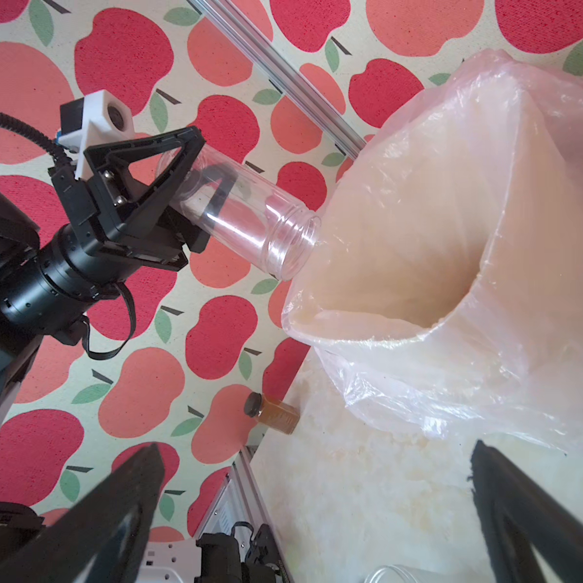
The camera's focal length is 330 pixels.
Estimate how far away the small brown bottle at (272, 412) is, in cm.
68.4
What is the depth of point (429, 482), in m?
0.406
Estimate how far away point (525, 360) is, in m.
0.169
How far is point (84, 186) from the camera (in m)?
0.199
